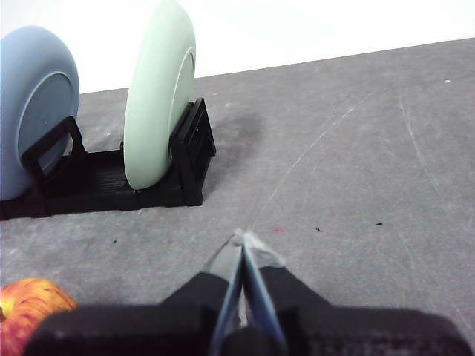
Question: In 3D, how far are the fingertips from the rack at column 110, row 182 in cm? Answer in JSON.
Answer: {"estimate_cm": 34}

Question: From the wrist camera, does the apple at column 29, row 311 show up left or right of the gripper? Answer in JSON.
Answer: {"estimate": "left"}

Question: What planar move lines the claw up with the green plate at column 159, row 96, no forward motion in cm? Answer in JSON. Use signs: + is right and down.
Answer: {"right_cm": -7, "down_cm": -3}

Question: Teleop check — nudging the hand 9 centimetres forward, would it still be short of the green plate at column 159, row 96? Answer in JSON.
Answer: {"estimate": true}

